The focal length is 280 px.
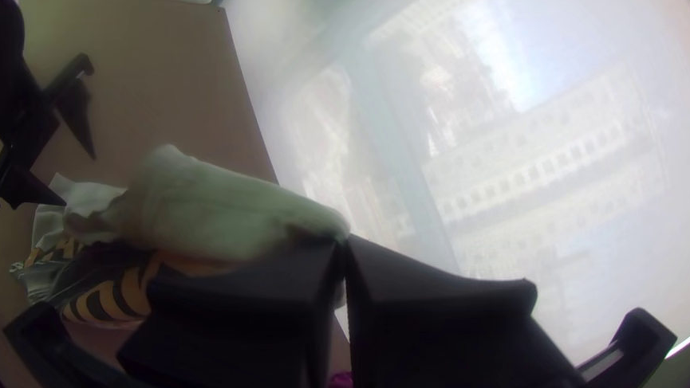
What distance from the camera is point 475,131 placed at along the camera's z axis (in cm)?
57.6

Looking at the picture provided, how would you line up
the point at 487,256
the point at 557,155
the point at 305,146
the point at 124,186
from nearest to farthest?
1. the point at 124,186
2. the point at 557,155
3. the point at 487,256
4. the point at 305,146

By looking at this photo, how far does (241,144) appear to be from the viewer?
1.868 feet

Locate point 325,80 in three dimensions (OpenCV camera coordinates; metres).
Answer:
(-0.060, -0.338, 0.771)

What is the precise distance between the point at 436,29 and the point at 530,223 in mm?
525

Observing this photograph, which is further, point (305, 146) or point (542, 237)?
point (305, 146)

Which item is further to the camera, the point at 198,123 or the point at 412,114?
the point at 412,114

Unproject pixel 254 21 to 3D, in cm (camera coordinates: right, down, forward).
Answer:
(-35.3, -66.0, 86.7)

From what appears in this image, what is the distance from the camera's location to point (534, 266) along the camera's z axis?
54.3cm

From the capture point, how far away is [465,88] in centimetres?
56.4

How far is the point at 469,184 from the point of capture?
0.61 m

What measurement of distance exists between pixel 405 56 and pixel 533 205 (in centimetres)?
48.5

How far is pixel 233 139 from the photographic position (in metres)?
0.56

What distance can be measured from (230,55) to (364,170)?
1.603 feet

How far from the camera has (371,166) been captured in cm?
74.5

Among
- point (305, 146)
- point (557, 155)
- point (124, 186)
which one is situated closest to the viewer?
point (124, 186)

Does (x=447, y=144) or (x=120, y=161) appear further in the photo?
(x=447, y=144)

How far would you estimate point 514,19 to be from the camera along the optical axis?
448mm

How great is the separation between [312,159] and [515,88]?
0.61 metres

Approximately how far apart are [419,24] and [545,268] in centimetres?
69.4

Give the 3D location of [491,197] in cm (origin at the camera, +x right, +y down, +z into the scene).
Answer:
(34.8, 1.4, 58.6)

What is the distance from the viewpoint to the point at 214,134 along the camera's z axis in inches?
20.64

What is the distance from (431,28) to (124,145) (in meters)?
0.72
